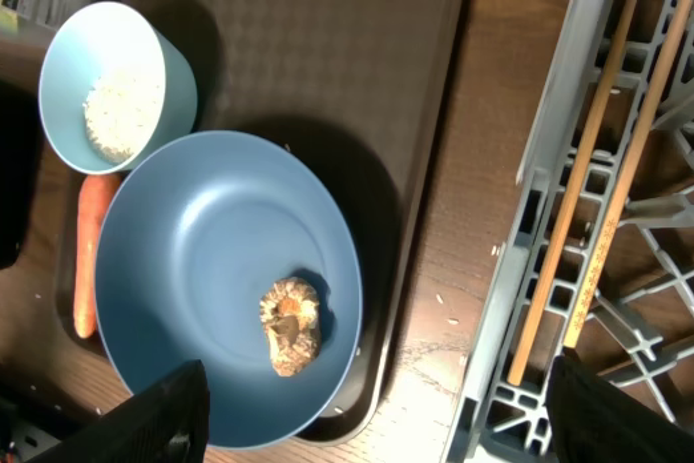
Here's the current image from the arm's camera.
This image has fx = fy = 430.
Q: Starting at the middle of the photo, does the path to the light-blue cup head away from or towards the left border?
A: towards
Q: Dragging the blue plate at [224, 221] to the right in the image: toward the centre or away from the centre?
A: toward the centre
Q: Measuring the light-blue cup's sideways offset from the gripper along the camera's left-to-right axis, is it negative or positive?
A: negative
